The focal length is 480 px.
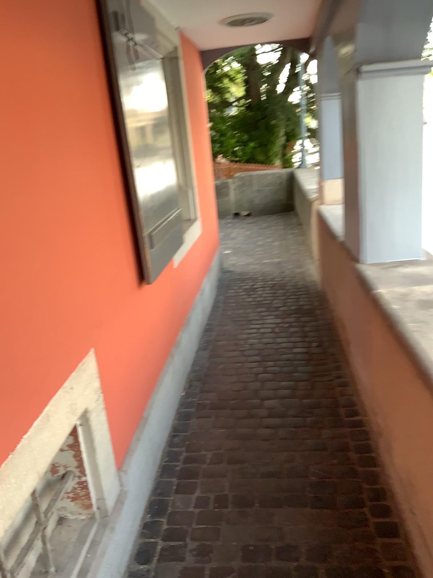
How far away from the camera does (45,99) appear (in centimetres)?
137

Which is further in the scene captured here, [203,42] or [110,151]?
[203,42]

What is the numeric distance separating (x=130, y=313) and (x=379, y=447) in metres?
1.22

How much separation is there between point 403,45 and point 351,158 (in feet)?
1.78

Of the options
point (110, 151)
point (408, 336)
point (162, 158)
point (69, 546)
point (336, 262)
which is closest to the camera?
point (69, 546)

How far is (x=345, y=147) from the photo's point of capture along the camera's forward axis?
2.54 metres

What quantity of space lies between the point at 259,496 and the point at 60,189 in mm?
1410

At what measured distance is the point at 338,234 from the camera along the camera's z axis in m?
3.38

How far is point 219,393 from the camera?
2.79 m

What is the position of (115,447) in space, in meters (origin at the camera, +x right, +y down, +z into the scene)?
(-0.37, 0.57, 1.73)

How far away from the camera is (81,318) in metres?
1.52

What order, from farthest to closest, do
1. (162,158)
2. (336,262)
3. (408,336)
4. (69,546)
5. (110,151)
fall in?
1. (336,262)
2. (162,158)
3. (110,151)
4. (408,336)
5. (69,546)

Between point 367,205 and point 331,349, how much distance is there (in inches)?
44.8

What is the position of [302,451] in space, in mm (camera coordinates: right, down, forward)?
(390, 755, 2215)

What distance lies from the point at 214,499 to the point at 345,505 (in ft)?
1.71

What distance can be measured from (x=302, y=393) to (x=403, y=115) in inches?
59.9

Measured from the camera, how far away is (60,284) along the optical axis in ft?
4.56

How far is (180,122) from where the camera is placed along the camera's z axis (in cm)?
337

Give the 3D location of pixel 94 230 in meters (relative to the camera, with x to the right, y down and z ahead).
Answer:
(-0.43, -0.20, 1.68)

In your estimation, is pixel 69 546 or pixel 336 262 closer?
pixel 69 546

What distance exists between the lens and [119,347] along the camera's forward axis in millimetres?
1857

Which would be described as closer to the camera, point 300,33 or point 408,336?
point 408,336

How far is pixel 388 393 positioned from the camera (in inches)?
72.8
